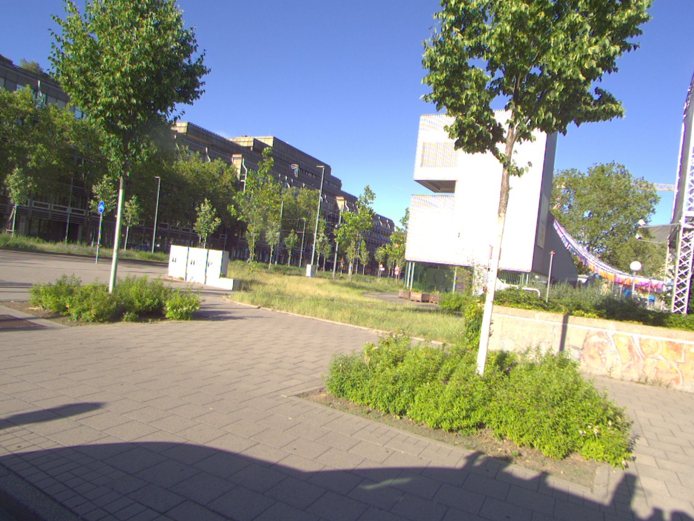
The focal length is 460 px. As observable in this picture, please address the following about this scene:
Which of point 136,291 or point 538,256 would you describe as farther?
point 538,256

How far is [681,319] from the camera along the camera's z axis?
11625mm

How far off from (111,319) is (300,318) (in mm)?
4194

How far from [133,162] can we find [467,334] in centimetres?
815

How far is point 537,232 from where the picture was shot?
103 ft

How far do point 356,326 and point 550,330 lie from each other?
4110 millimetres

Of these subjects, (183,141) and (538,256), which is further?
(538,256)

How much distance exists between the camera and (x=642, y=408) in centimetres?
580

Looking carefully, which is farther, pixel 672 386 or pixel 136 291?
pixel 136 291

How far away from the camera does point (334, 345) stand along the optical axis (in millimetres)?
7889

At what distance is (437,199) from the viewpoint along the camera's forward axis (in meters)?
34.9

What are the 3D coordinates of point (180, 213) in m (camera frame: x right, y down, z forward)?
(-24.66, -6.72, 69.74)

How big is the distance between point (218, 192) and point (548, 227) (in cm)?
5978

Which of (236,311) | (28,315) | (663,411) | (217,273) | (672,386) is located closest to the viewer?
(663,411)

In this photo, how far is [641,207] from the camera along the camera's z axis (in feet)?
216

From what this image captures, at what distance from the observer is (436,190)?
128 ft

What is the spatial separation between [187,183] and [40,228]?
21147mm

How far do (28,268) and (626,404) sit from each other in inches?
764

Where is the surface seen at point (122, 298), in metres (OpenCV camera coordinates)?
(-4.07, 0.68, 8.51)

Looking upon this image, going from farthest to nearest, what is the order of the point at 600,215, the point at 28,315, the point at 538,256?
the point at 600,215 > the point at 538,256 > the point at 28,315

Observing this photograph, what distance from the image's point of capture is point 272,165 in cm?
2664

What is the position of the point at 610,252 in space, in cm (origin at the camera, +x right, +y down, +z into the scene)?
(3830, -111, 6594)

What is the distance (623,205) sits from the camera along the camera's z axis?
61.8 meters
